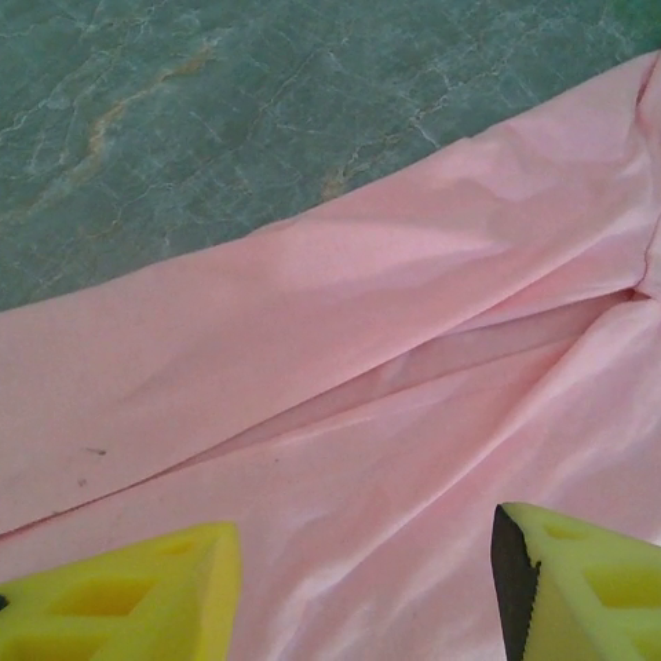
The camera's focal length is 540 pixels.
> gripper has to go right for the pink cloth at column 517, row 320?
Yes.
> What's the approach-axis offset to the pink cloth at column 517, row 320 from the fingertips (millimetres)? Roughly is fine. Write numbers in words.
One hundred fifty-eight millimetres.
